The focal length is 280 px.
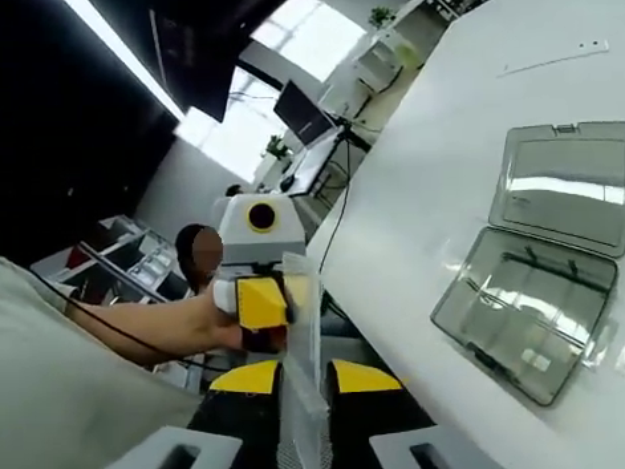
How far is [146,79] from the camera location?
2052 mm

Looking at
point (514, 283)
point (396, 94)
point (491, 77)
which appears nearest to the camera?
point (514, 283)

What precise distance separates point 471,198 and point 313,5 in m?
5.326

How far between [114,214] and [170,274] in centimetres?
169.2

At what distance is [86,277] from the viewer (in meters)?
1.499

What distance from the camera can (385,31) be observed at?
3.033m

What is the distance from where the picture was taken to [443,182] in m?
0.447

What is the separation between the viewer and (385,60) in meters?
3.847

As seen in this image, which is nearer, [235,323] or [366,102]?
[235,323]

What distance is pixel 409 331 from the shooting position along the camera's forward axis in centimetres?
33.4

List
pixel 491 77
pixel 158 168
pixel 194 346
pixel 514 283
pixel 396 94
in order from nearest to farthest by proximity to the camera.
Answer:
pixel 514 283 → pixel 194 346 → pixel 491 77 → pixel 396 94 → pixel 158 168

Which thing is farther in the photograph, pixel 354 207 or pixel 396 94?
pixel 396 94

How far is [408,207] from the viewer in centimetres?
50.9

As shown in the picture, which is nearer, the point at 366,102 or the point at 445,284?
the point at 445,284

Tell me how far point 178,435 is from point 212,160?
4.402 meters

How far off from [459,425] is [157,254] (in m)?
2.720

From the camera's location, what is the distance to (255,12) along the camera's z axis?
355.0cm

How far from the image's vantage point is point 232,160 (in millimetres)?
4073

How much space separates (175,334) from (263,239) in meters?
0.168

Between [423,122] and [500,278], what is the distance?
51.8 centimetres

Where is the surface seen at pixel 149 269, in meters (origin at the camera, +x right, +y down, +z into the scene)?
(-1.390, 0.295, 2.085)

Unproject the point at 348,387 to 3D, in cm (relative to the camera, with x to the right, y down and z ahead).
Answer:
(1.3, 5.2, 8.5)

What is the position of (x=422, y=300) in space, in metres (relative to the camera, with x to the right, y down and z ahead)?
(0.148, 0.088, 0.348)
